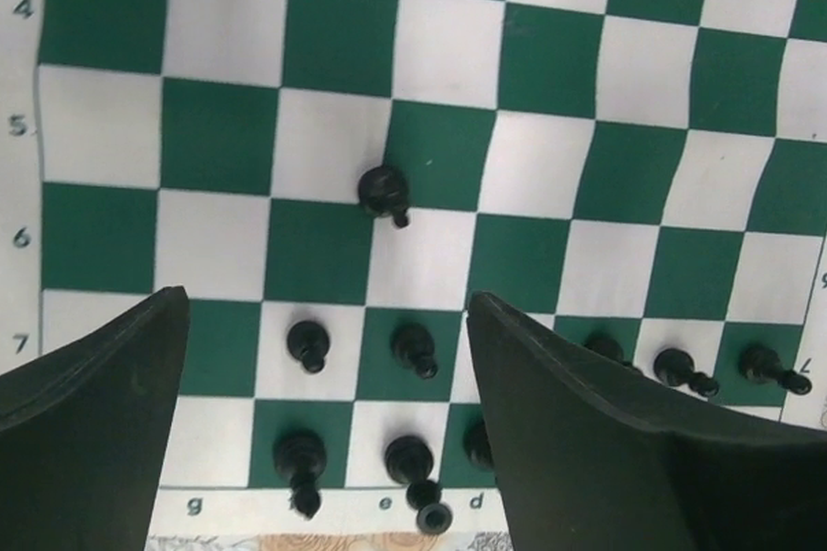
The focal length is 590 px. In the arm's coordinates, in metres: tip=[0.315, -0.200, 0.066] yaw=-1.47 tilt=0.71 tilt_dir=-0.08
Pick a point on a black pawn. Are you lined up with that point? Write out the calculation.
Black pawn: at (761, 369)
Going straight down, the gripper lands at: (306, 252)
Error right in the picture: about 0.182 m
Error up in the picture: about -0.052 m
Picture right, in the arm's axes = (cos(yaw), sin(yaw)) = (cos(-1.47), sin(-1.47)) = (0.101, -0.995)
Picture up, in the arm's axes = (-sin(yaw), cos(yaw)) = (0.995, 0.101)
Move = error right * picture right + error up * picture up = 0.182 * (0.101, -0.995) + (-0.052) * (0.995, 0.101) = (-0.033, -0.186) m
New position = tip + move = (0.315, -0.200) + (-0.033, -0.186) = (0.282, -0.386) m
Length of the move = sqrt((-0.033)^2 + (-0.186)^2) = 0.189 m
Lined up (within 0.02 m)? 0.189 >= 0.02, so no
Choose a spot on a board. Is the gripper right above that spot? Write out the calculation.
Board: at (612, 60)
Going straight down, the gripper lands at: (306, 252)
Error right in the picture: about 0.108 m
Error up in the picture: about 0.066 m
Picture right, in the arm's axes = (cos(yaw), sin(yaw)) = (cos(-1.47), sin(-1.47)) = (0.101, -0.995)
Picture up, in the arm's axes = (-sin(yaw), cos(yaw)) = (0.995, 0.101)
Move = error right * picture right + error up * picture up = 0.108 * (0.101, -0.995) + 0.066 * (0.995, 0.101) = (0.077, -0.101) m
New position = tip + move = (0.315, -0.200) + (0.077, -0.101) = (0.392, -0.301) m
Length of the move = sqrt(0.077^2 + (-0.101)^2) = 0.127 m
Lined up (within 0.02 m)? 0.127 >= 0.02, so no
